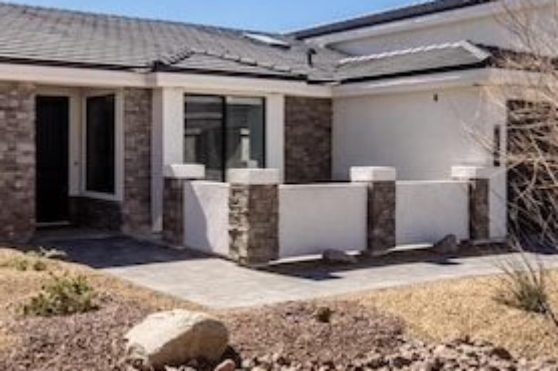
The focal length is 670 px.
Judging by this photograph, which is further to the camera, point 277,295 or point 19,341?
point 277,295

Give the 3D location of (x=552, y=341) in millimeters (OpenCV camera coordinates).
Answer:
(2978, 1684, 7870)

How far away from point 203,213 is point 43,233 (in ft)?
13.6

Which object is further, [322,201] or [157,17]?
[157,17]

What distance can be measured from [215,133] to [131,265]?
4730mm

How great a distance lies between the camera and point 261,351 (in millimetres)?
6913

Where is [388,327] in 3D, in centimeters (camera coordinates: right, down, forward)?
(120, 157, 783)

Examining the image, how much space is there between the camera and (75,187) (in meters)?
15.6

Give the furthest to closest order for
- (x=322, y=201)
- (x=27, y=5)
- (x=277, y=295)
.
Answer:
(x=27, y=5)
(x=322, y=201)
(x=277, y=295)

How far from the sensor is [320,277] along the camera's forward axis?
1095cm

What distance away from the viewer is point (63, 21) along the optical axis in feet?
56.6

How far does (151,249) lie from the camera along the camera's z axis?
12842 millimetres

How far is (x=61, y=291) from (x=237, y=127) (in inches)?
325

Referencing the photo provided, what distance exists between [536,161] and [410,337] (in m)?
3.21

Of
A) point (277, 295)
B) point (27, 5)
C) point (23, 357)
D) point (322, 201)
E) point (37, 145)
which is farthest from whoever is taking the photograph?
point (27, 5)

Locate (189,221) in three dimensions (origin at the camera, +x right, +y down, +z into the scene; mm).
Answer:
(-1770, 685, 13046)

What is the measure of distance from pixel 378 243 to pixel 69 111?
778 cm

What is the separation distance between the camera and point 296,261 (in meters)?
12.1

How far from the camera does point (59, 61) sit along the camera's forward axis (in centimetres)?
1311

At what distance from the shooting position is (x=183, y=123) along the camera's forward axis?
14444 mm

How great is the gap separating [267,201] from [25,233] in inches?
202

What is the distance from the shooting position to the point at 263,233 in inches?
458

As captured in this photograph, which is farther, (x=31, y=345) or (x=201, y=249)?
(x=201, y=249)
